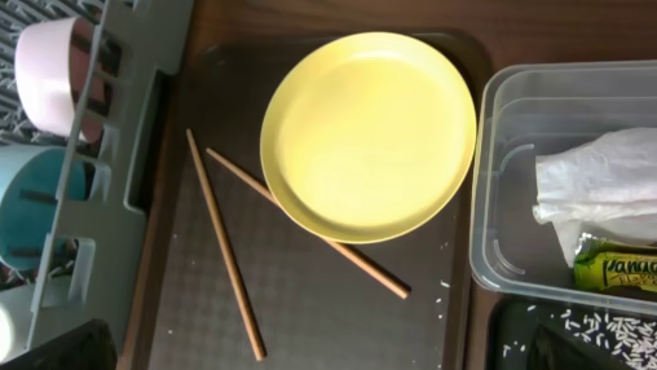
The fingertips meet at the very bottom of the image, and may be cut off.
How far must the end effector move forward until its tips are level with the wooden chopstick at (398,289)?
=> 0.211 m
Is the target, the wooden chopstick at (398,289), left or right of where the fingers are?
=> right
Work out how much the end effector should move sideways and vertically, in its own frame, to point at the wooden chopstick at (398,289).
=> 0.066 m to the right and 0.132 m down
